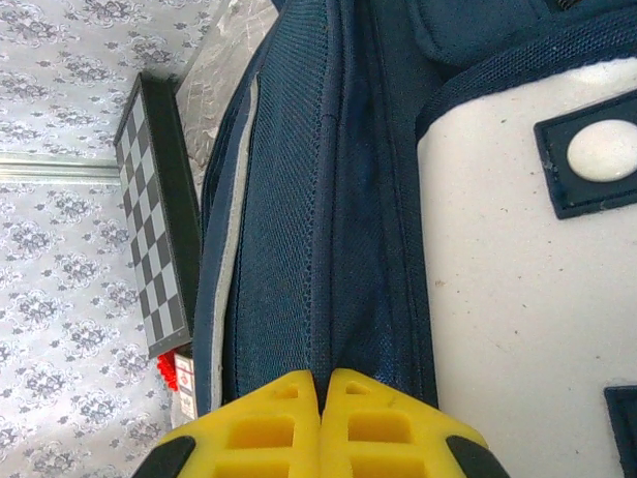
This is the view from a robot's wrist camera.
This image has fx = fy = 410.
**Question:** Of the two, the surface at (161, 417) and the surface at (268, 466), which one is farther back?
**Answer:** the surface at (161, 417)

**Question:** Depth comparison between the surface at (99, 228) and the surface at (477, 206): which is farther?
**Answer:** the surface at (99, 228)

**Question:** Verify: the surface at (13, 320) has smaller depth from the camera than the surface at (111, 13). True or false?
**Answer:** false

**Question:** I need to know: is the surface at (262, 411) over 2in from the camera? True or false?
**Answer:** true

